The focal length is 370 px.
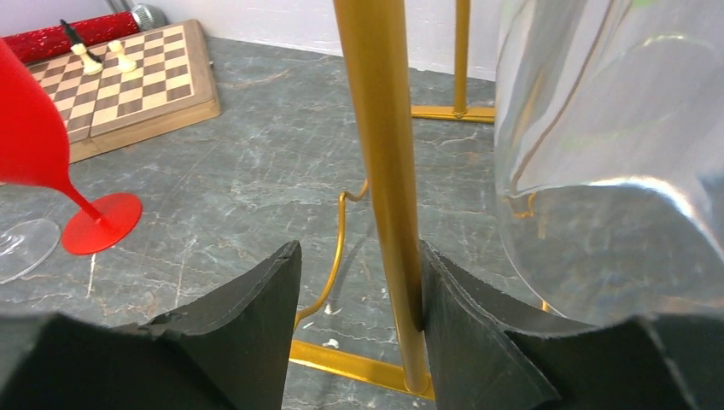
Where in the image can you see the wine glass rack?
[380,128]

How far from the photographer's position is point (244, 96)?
0.476 meters

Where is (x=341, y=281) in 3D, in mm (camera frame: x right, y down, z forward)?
(-15, 57, 279)

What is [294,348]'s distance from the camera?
0.248 meters

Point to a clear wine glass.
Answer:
(598,171)

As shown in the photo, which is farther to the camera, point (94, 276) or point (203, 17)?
point (203, 17)

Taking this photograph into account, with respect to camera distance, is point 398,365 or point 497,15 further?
point 497,15

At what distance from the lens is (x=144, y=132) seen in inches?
17.04

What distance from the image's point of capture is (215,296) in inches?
3.53

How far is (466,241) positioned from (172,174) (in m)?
0.305

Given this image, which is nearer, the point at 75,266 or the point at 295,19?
the point at 75,266

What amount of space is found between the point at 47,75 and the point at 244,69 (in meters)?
0.294

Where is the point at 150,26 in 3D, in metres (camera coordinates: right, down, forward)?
(-0.363, -0.312, 0.633)

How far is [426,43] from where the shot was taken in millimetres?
459

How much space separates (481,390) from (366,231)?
23.9cm

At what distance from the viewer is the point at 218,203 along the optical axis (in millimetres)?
351

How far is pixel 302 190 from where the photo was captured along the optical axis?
13.71 inches

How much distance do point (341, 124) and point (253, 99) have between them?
0.136 m

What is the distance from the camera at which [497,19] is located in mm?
399
